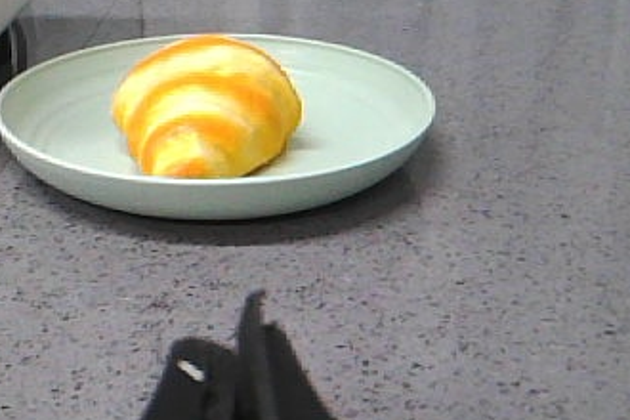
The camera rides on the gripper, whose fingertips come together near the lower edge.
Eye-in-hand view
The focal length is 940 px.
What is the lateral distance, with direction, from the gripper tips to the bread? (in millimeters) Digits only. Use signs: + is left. +8
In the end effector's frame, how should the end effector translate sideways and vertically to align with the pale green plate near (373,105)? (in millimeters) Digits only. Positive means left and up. (-72, -70)
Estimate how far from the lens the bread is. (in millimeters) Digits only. 380
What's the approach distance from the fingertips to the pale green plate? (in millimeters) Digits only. 340
